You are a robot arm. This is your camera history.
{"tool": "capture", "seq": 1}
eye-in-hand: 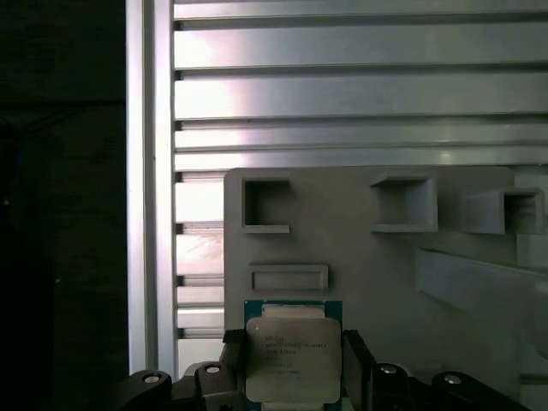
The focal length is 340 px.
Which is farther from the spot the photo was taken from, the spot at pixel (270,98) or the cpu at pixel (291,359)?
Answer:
spot at pixel (270,98)
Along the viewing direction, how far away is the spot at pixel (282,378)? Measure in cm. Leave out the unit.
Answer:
15.0
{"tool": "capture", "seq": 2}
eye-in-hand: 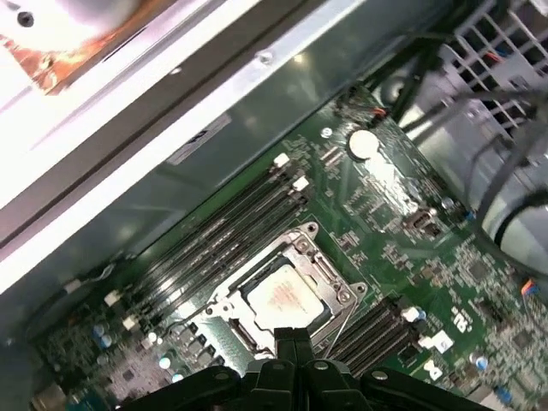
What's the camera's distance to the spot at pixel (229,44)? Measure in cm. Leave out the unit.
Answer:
9.4
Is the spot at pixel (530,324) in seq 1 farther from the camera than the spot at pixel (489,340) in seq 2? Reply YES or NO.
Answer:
NO
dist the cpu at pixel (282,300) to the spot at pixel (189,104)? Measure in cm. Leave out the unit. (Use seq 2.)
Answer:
17.0
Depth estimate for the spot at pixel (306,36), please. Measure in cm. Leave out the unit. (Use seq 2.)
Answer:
9.5
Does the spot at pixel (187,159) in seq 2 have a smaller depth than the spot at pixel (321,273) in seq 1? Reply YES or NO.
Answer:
YES
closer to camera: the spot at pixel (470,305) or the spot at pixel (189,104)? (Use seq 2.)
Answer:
spot at pixel (189,104)
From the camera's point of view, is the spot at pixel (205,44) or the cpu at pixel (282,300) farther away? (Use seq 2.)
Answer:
cpu at pixel (282,300)
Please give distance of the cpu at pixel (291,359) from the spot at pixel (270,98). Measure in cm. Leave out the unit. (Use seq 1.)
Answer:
19.0
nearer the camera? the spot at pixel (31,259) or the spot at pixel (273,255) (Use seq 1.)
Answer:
spot at pixel (273,255)
